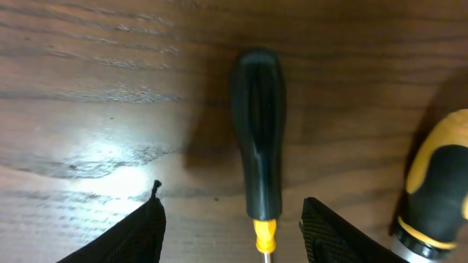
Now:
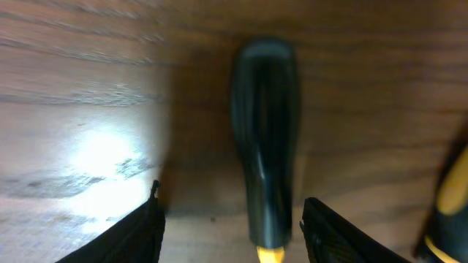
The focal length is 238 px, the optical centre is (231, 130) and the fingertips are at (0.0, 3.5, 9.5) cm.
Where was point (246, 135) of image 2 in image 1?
[243, 128]
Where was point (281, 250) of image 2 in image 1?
[273, 221]
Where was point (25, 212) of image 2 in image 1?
[63, 190]
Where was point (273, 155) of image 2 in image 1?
[264, 143]
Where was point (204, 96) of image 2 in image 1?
[209, 95]
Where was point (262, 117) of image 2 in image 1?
[254, 110]
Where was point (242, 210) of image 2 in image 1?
[241, 190]
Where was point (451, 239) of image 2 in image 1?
[415, 214]
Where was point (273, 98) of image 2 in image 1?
[263, 96]
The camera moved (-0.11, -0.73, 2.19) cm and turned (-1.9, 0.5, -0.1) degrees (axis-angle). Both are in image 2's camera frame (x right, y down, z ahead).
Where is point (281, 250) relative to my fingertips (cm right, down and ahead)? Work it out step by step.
Same point in image 1: (273, 221)
Lens distortion: small
With the camera's turn undone = (273, 221) rotated by (1.9, -0.5, 0.1) degrees = (270, 212)
Disparity in y = 212 − 250 = -38 px
Pixels from centre = 212 − 130 = 82 px
Depth = (focal length × move down − pixels from centre × move ahead) / disparity = (238 × (-0.73) − 82 × 2.19) / (-38) = (-173.74 − 179.58) / (-38) = -353.32 / (-38) = 9.3 cm
Right of the camera = (x − centre x) × depth / focal length = (281 − 231) × 9.3 / 238 = 2.0 cm
Down from the camera = (y − centre y) × depth / focal length = (250 − 130) × 9.3 / 238 = 4.7 cm
From the fingertips = (right, down, depth) − fingertips = (2.0, 4.7, 9.3) − (0.0, 3.5, 9.5) = (2.0, 1.2, -0.2) cm
Between the fingers? maybe
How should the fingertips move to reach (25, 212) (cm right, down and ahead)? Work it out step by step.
Same point in image 1: (63, 190)
Lens distortion: small
With the camera's turn undone = (63, 190) rotated by (1.9, -0.5, 0.1) degrees = (61, 182)
Disparity in x = 61 − 25 = 36 px
Pixels from centre = 61 − 231 = -170 px
Depth = (focal length × move right − pixels from centre × move ahead) / disparity = (238 × (-0.11) − (-170) × 2.19) / 36 = (-26.18 − (-372.3)) / 36 = 346.12 / 36 = 9.6 cm
Right of the camera = (x − centre x) × depth / focal length = (25 − 231) × 9.6 / 238 = -8.3 cm
Down from the camera = (y − centre y) × depth / focal length = (212 − 130) × 9.6 / 238 = 3.3 cm
From the fingertips = (right, down, depth) − fingertips = (-8.3, 3.3, 9.6) − (0.0, 3.5, 9.5) = (-8.3, -0.2, 0.1) cm
Between the fingers? no
